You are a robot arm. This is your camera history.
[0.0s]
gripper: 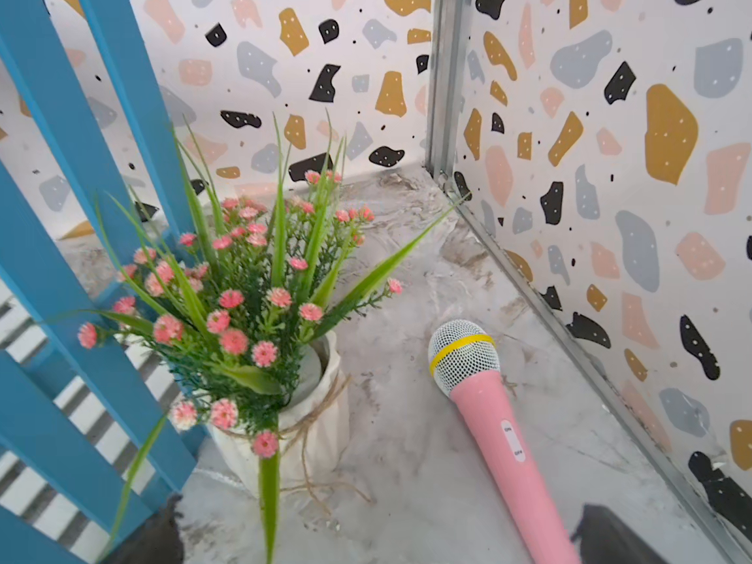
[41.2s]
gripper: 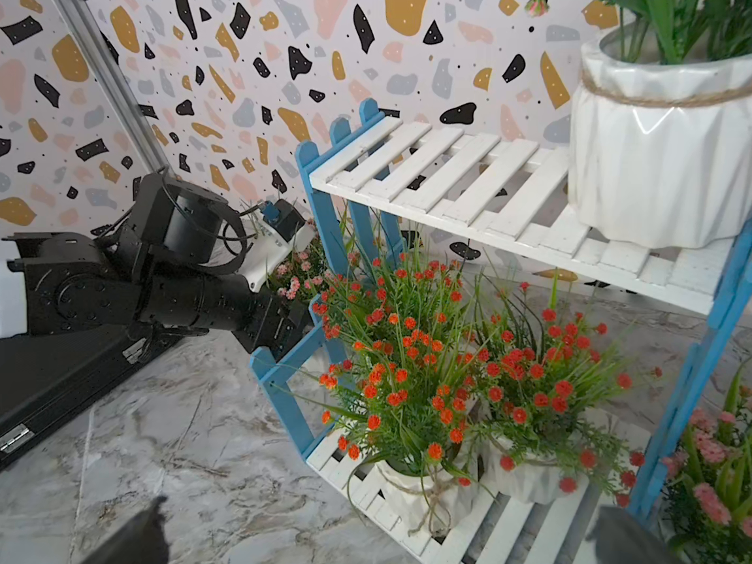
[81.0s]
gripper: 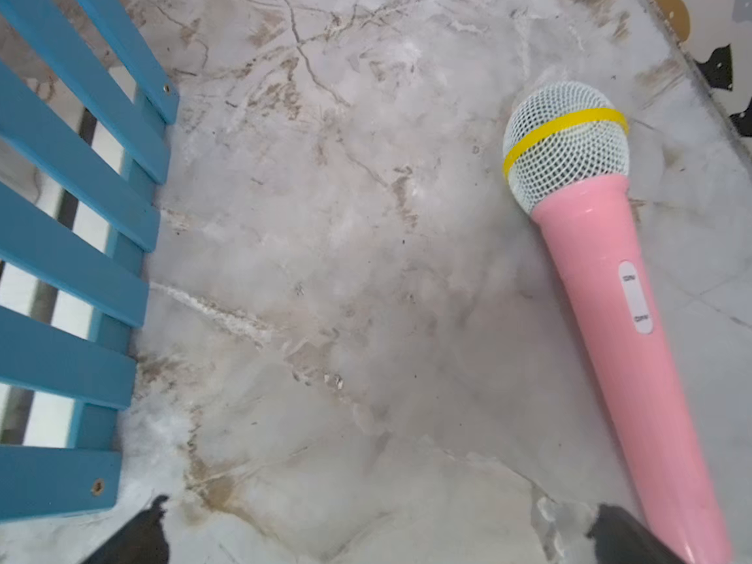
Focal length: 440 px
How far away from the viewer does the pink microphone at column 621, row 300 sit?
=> About 0.164 m.
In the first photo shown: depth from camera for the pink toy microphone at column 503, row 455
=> About 0.276 m.
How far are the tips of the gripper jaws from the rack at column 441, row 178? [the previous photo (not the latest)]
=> About 0.246 m.
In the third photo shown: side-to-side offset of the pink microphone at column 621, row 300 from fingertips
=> 0.088 m right.
